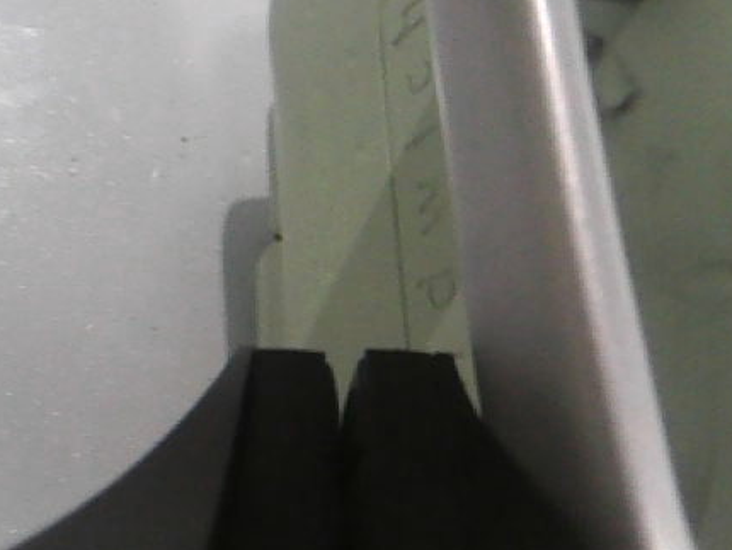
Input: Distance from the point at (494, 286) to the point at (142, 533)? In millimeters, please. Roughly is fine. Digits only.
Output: 55
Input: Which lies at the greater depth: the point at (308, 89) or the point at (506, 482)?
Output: point at (308, 89)
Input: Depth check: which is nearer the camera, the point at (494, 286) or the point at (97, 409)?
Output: point at (494, 286)
